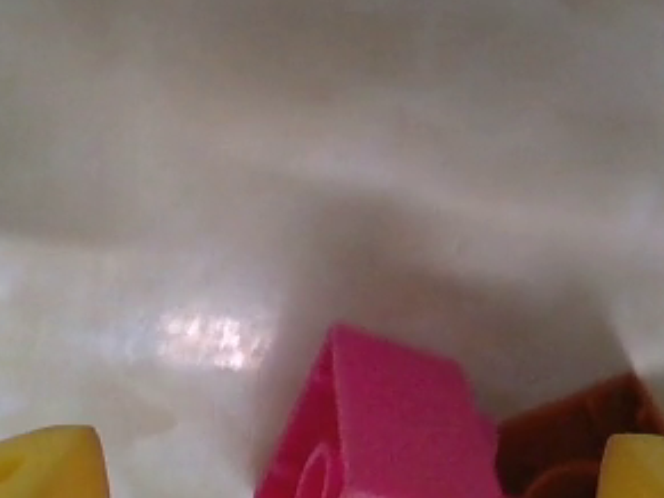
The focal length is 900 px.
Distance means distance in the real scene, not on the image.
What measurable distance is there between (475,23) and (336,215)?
0.030m

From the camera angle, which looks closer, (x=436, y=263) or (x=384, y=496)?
(x=384, y=496)

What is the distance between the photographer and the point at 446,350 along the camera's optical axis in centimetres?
12.5

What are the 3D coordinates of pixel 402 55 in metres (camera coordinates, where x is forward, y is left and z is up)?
(0.106, -0.008, 0.023)

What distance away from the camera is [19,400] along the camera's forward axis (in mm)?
126

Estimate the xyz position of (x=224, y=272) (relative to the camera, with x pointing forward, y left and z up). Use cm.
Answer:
(11.8, 1.4, -0.3)

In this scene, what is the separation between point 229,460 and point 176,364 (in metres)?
0.018

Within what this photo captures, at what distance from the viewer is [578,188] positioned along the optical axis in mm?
115

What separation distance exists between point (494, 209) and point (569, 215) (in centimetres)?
1.0

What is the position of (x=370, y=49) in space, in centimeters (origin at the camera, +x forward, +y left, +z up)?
(10.5, -0.5, 2.4)

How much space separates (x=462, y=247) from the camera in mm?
118

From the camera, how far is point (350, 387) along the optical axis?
111 millimetres

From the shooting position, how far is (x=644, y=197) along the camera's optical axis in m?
0.116

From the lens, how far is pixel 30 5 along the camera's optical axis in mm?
101

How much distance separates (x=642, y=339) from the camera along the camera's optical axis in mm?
126

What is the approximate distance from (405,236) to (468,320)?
0.052 feet

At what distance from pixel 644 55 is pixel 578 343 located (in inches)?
1.62

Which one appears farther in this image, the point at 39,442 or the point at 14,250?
the point at 14,250

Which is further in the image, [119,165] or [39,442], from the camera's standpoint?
[119,165]

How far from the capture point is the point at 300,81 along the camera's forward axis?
10.7 centimetres
